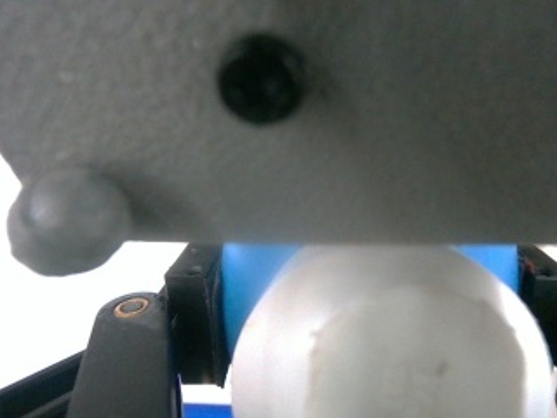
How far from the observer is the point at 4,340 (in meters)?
0.35

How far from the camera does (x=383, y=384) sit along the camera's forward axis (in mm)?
55

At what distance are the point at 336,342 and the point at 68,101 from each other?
4.7 cm

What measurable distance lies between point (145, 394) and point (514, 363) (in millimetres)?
56

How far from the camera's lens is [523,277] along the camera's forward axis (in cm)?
7.4

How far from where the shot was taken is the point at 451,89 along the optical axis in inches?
1.52

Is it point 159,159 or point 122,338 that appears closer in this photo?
point 159,159

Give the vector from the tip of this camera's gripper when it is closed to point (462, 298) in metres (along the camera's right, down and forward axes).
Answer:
(0.008, 0.007, -0.055)

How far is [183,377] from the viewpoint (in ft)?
0.26

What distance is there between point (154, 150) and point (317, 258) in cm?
3.2

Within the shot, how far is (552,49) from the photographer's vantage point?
1.39 inches

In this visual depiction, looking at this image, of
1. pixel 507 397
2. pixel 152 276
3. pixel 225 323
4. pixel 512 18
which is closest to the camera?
pixel 512 18

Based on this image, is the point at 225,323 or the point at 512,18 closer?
the point at 512,18

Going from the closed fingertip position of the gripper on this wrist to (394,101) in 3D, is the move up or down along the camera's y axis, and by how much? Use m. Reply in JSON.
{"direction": "up", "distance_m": 0.018}

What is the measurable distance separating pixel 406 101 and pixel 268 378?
48 mm

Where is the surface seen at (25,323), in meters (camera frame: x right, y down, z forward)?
(-0.221, 0.100, 0.350)

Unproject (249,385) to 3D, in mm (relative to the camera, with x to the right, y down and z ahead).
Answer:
(-5, 30, 64)

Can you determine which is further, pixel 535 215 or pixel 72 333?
pixel 72 333

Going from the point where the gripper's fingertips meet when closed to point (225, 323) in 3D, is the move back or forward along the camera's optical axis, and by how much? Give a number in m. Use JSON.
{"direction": "back", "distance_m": 0.031}

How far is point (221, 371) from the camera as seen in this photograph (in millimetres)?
79

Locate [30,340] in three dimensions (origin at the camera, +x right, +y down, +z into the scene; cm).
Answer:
(-21.8, 11.6, 35.1)

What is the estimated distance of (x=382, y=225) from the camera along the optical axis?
48 millimetres

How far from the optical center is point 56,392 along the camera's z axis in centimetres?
7.0

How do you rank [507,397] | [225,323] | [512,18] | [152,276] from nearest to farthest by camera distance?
1. [512,18]
2. [507,397]
3. [225,323]
4. [152,276]

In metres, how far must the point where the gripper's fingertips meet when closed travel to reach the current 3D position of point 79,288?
0.31
